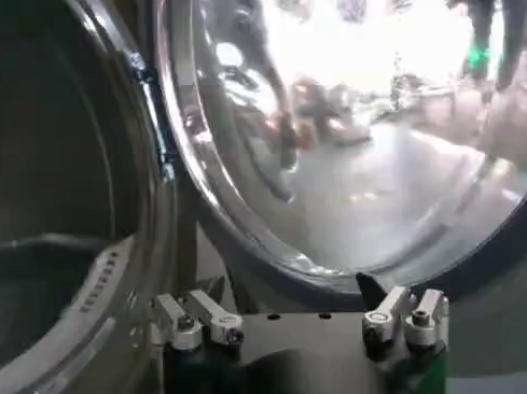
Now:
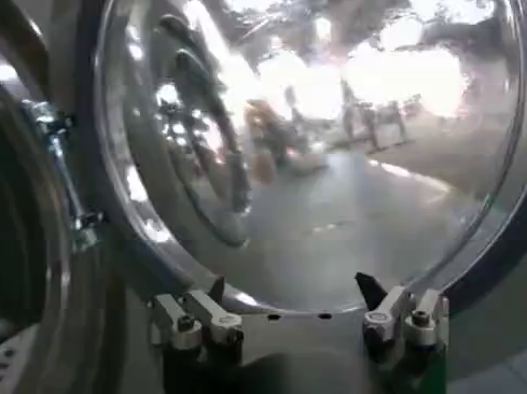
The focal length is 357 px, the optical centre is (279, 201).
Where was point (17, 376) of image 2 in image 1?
[123, 269]
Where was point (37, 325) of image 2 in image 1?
[133, 235]
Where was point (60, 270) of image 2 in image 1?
[149, 192]
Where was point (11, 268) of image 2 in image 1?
[99, 198]
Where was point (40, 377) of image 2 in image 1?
[138, 272]
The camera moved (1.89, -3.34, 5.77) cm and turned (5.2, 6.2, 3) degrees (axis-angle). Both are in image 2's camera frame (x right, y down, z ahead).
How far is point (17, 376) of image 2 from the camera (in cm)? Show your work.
Same point in image 1: (123, 269)
Lens distortion: small
Without the rotation = (123, 269) rotated by (-5.2, -6.2, -3) degrees = (75, 318)
Disparity in x = 75 − 17 = 58 px
Pixels from centre = 75 − 279 = -204 px
Depth = (focal length × move right − pixels from centre × move ahead) ÷ disparity = (357 × 1.89 − (-204) × 5.77) ÷ 58 = (674.73 − (-1177.08)) ÷ 58 = 1851.81 ÷ 58 = 31.9 cm
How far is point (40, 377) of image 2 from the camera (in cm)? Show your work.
Same point in image 1: (138, 272)
Lens distortion: small
Without the rotation = (138, 272) rotated by (-5.2, -6.2, -3) degrees = (92, 320)
Disparity in y = 320 − 377 = -57 px
Pixels from centre = 320 − 201 = 119 px
Depth = (focal length × move down − pixels from centre × move ahead) ÷ disparity = (357 × (-3.34) − 119 × 5.77) ÷ (-57) = (-1192.38 − 686.63) ÷ (-57) = -1879.01 ÷ (-57) = 33.0 cm
